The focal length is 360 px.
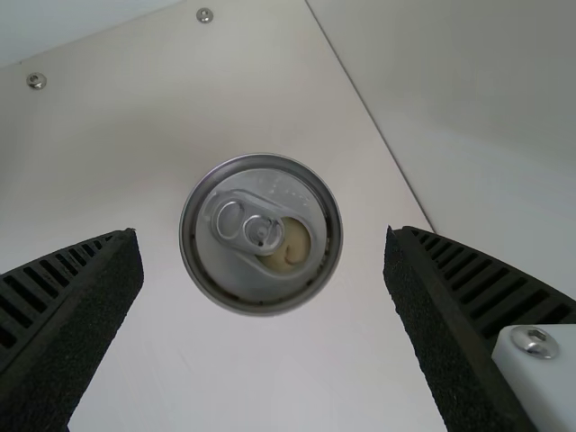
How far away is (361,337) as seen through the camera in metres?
0.263

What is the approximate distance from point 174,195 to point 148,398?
0.467 feet

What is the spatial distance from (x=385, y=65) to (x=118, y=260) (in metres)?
0.230

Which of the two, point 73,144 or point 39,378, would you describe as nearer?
point 39,378

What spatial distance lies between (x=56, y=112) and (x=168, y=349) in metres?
0.193

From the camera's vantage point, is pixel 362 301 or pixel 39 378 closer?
pixel 39 378

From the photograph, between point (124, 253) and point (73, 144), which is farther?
point (73, 144)

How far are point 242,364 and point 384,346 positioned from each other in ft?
0.347

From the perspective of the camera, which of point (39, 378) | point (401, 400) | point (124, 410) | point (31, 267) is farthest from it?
point (401, 400)

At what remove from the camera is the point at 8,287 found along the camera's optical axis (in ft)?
0.259

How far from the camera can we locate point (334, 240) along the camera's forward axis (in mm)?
269

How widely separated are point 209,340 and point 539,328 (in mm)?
224

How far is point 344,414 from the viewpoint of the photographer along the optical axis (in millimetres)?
253

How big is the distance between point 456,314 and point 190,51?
10.98 inches

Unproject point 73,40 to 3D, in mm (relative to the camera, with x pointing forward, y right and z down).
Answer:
(271, -167, -135)

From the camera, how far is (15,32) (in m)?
0.243

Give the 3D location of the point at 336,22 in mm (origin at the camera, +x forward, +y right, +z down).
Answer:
(275, 37, -151)

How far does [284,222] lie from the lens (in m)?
0.268

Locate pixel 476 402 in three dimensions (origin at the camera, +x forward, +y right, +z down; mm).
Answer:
(61, 33, 33)

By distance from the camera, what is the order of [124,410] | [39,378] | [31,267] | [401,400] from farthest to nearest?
[401,400] → [124,410] → [31,267] → [39,378]

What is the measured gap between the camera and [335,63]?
0.955 ft

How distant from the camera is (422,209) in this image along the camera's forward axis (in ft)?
0.928

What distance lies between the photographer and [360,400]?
256 millimetres
